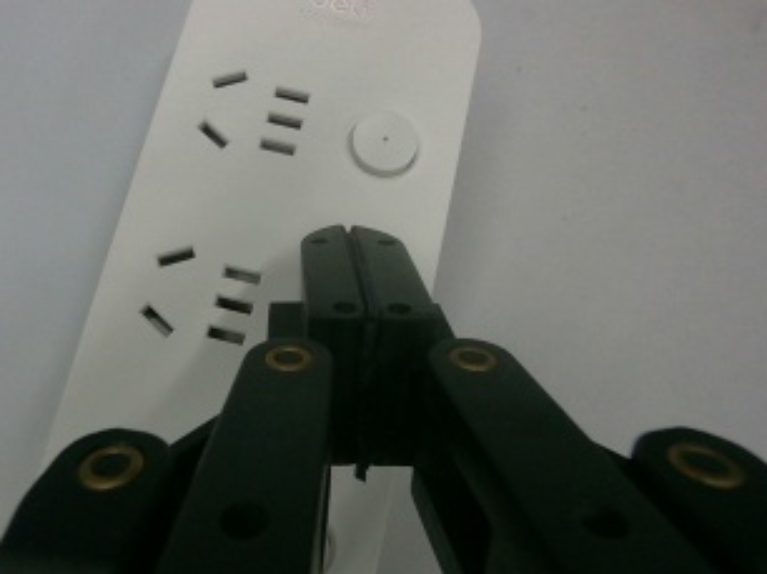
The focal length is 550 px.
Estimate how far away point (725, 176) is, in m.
0.15
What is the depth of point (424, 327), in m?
0.08
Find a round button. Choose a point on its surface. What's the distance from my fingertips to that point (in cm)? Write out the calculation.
Where the fingertips would meet: pixel (357, 310), depth ≈ 11.2 cm
Round button: pixel (384, 141), depth ≈ 11.9 cm
Forward = object depth - fingertip depth = 11.9 - 11.2 = 0.7 cm
Right of the fingertips ≈ 0.7 cm
Down from the fingertips ≈ -3.7 cm
Straight-line distance = √(forward² + right² + down²) = √(0.7² + 0.7² + (-3.7)²) = 3.8 cm
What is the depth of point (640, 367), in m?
0.14
